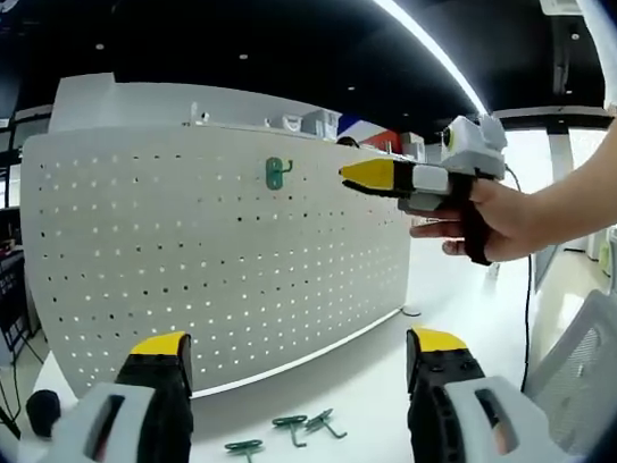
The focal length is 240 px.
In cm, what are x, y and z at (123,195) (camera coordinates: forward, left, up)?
(20.3, 20.1, 3.7)

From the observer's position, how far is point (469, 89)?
2.327 m

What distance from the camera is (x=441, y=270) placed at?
85.1cm

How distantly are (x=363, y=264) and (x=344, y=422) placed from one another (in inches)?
11.27

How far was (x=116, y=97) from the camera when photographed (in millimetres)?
1705

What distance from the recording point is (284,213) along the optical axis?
33.3cm

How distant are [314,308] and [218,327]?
16.0cm

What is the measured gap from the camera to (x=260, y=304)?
32.2 cm

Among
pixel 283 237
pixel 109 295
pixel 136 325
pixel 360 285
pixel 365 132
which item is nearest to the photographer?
pixel 109 295

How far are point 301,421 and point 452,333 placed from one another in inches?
14.39

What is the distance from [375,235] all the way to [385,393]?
29.4 cm

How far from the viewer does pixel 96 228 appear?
18.5 centimetres

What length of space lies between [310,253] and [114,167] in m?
0.295

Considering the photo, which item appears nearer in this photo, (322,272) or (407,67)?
(322,272)

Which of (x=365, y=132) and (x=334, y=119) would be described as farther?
(x=365, y=132)

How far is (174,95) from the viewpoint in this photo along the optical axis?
2148 mm

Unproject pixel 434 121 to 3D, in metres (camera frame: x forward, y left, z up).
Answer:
(4.054, -2.610, 2.197)

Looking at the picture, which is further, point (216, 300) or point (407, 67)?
point (407, 67)

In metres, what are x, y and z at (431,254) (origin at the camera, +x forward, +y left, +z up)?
(1.132, -0.638, -0.125)

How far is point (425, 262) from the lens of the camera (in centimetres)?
98.7

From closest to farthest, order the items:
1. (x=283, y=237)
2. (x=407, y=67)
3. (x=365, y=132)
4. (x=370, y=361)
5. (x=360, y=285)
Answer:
1. (x=283, y=237)
2. (x=370, y=361)
3. (x=360, y=285)
4. (x=407, y=67)
5. (x=365, y=132)

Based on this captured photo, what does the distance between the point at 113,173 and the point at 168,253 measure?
115 mm

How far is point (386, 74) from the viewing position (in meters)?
2.623
